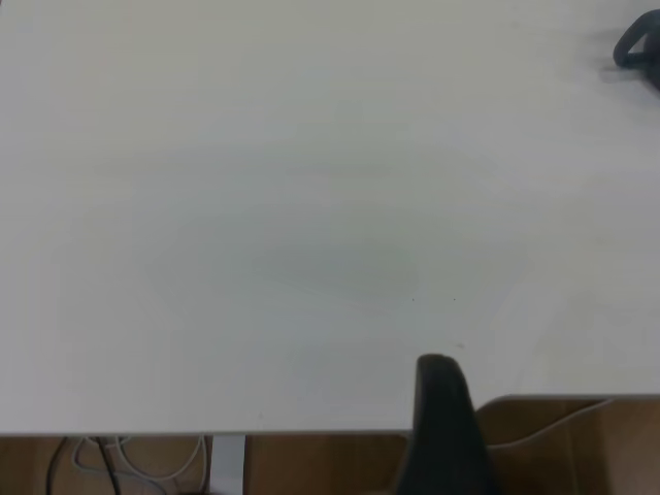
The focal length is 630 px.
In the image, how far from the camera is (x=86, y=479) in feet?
4.01

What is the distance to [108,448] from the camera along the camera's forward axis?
1.24 meters

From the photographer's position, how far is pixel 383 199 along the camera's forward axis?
528 mm

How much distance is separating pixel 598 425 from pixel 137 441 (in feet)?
3.01

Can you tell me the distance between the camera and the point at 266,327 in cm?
48.3

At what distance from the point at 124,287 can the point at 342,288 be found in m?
0.17

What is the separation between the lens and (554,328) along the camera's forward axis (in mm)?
483

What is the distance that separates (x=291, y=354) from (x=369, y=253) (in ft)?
0.34

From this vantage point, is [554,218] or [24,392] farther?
[554,218]

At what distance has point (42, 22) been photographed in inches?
23.76

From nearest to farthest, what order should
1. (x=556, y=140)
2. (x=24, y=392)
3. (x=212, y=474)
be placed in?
(x=24, y=392) → (x=556, y=140) → (x=212, y=474)

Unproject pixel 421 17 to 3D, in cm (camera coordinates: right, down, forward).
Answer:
(8.0, -22.8, 60.8)

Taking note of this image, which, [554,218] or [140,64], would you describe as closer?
[554,218]

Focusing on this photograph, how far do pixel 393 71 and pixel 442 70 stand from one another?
0.149ft

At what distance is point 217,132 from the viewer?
555mm

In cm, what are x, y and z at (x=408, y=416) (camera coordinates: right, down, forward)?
(5.2, 11.6, 45.4)

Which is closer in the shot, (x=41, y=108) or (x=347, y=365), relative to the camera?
(x=347, y=365)

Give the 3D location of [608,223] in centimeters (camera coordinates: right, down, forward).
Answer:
(22.1, -2.6, 51.9)

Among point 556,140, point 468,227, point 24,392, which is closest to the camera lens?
point 24,392

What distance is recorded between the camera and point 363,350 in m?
0.48

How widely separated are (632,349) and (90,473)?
42.54 inches

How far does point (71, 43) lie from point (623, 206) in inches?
20.16

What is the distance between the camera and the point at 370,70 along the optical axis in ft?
1.91
